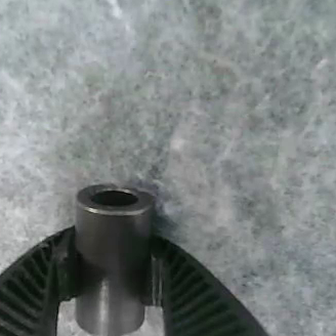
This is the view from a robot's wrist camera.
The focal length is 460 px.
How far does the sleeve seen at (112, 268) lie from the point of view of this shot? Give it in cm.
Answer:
10.9 cm.
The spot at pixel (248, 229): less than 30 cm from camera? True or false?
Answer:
True.
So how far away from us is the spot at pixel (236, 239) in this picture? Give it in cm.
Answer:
12.7 cm.
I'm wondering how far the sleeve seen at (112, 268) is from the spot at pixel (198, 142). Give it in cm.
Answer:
3.8 cm.
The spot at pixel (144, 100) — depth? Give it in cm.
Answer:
11.4 cm.
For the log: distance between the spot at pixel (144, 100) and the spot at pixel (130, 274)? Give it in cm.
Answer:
4.2 cm.
